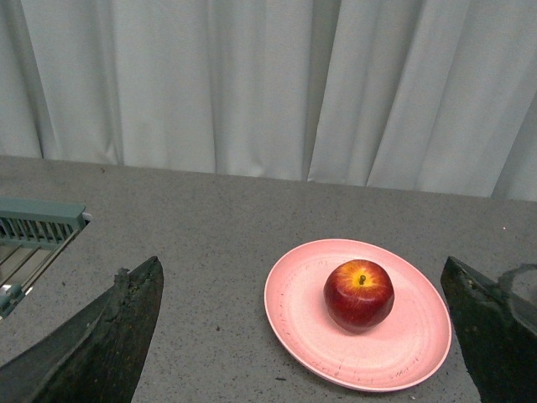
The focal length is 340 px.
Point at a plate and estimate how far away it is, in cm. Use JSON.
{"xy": [392, 357], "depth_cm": 38.2}
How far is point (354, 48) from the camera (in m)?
0.56
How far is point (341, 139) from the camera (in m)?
0.66
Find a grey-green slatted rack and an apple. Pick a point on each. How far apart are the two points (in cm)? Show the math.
Grey-green slatted rack: pixel (38, 228), depth ≈ 61.5 cm
Apple: pixel (358, 289), depth ≈ 37.6 cm
Difference in the image plane ≈ 53.0 cm
Depth difference = 61.5 − 37.6 = 23.9 cm
Distance = √(difference in the image plane² + depth difference²) = √(53.0² + 23.9²) = 58.1 cm
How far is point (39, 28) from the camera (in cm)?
59.9
